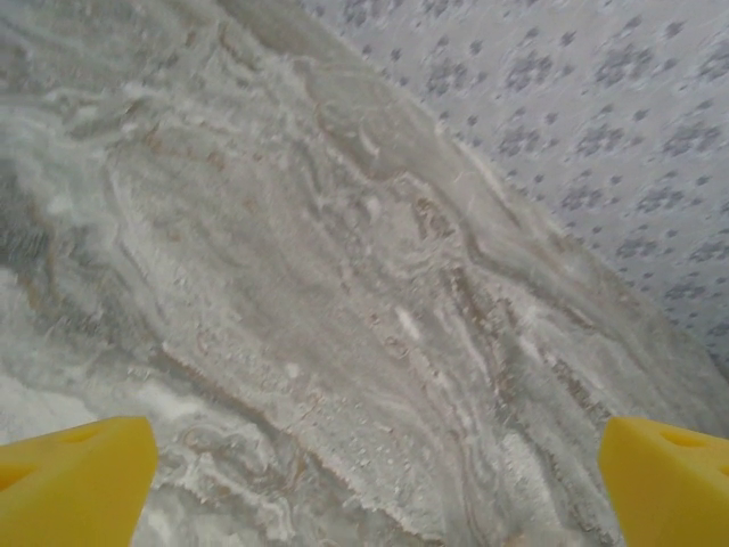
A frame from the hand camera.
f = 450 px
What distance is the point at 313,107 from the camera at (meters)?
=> 0.412m
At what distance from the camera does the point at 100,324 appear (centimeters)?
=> 25.7cm
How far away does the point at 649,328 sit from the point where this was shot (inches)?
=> 24.0in
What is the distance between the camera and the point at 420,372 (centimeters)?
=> 37.0cm
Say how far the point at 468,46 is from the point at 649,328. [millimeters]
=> 448mm
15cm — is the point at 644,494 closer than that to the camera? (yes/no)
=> yes
